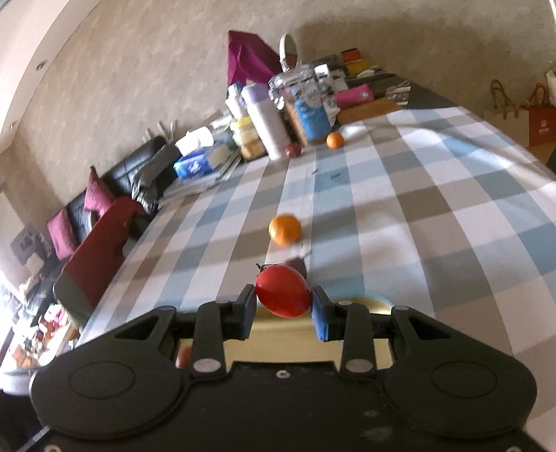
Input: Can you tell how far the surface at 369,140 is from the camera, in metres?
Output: 0.52 m
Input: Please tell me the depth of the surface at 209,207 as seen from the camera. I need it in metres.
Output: 0.57 m
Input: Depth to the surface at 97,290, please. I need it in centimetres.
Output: 51 cm
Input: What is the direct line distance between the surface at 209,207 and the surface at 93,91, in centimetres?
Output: 218 cm
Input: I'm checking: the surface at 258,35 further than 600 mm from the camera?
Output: Yes
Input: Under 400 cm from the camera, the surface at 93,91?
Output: Yes
